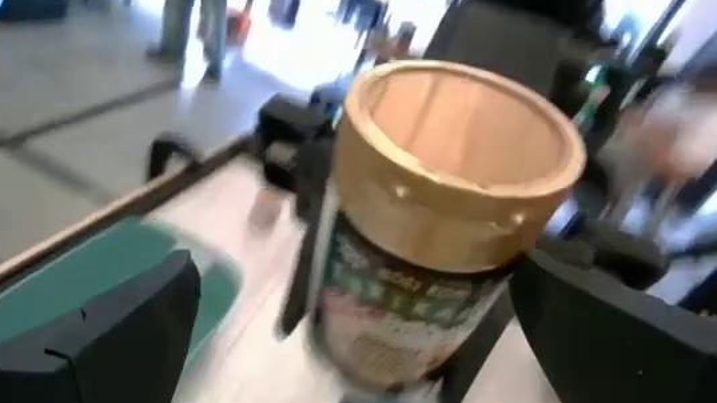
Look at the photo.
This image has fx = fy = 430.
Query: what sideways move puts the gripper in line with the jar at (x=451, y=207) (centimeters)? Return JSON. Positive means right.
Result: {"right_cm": 1.8}
